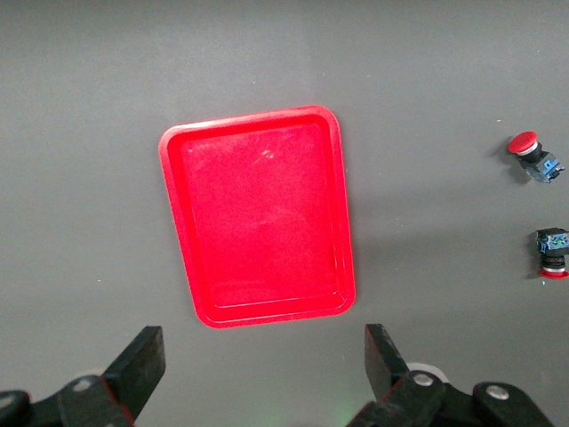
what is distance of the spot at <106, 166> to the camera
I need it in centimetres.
53.7 cm
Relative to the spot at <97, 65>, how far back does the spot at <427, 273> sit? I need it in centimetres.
7.8 cm
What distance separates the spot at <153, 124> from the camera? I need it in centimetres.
52.1 cm
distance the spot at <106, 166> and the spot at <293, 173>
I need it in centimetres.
29.4 cm
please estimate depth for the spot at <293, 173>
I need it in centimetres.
53.7 cm
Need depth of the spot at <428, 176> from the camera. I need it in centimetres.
53.7 cm
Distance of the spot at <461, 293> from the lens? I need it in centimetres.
58.7 cm
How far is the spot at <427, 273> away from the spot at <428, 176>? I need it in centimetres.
16.4 cm
